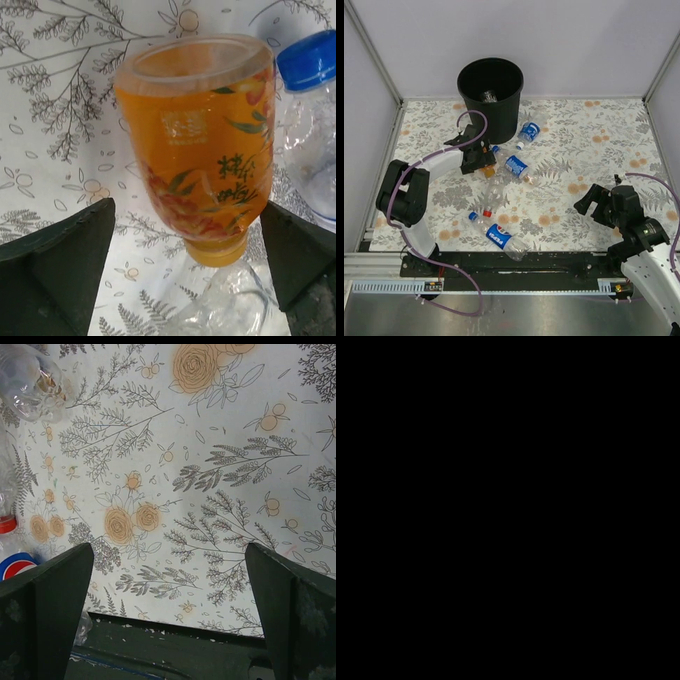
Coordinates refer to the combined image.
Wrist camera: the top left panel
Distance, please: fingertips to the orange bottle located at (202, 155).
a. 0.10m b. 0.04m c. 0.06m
c. 0.06m
